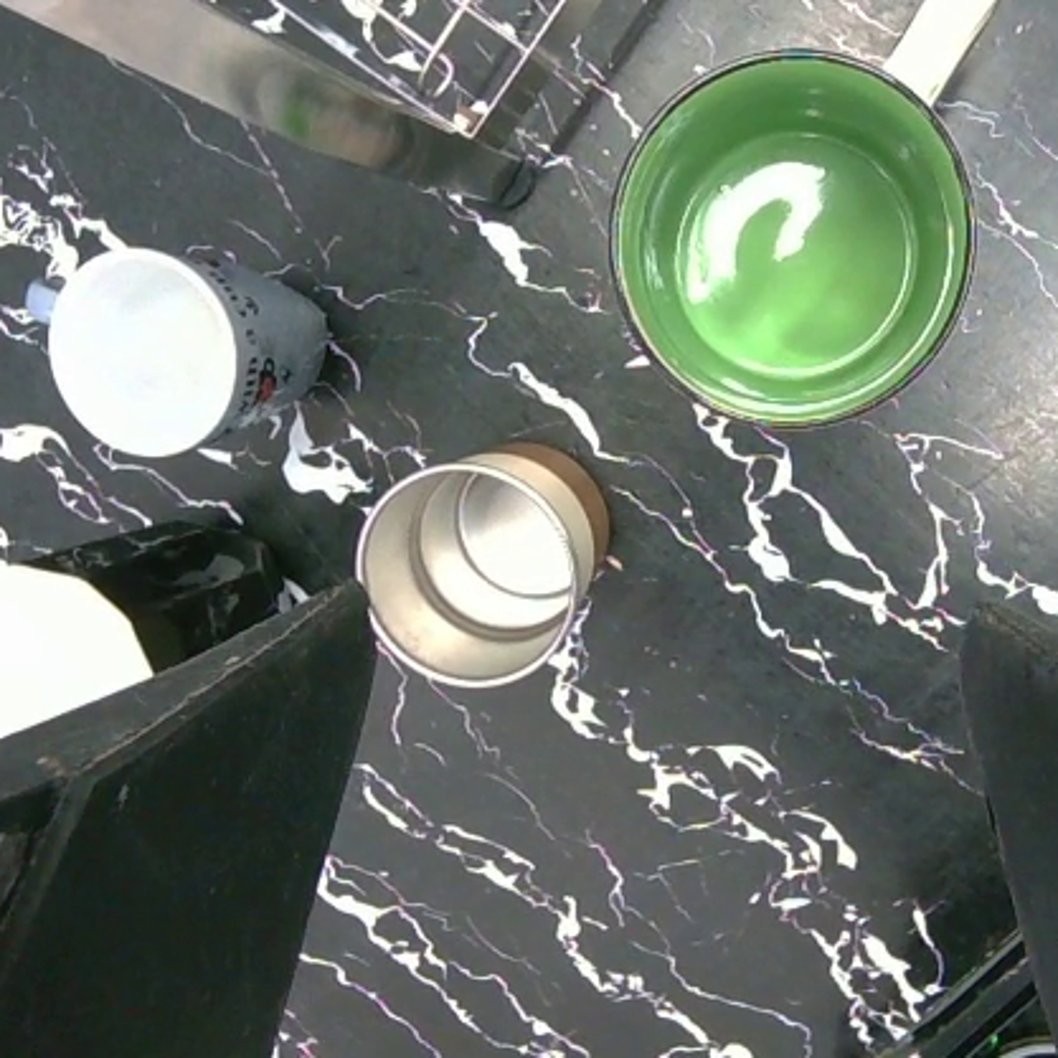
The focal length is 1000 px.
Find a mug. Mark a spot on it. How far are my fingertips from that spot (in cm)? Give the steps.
Where the fingertips would meet: pixel (659, 613), depth ≈ 14.9 cm
Mug: pixel (795, 199), depth ≈ 37.0 cm
Forward = object depth − fingertip depth = 37.0 − 14.9 = 22.1 cm
Right of the fingertips ≈ 4.8 cm
Down from the fingertips ≈ -12.6 cm
Total distance = √(forward² + right² + down²) = √(22.1² + 4.8² + (-12.6)²) = 25.9 cm
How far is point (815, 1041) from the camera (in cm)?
44.3
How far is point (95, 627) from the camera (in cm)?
32.1
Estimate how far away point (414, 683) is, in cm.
43.4
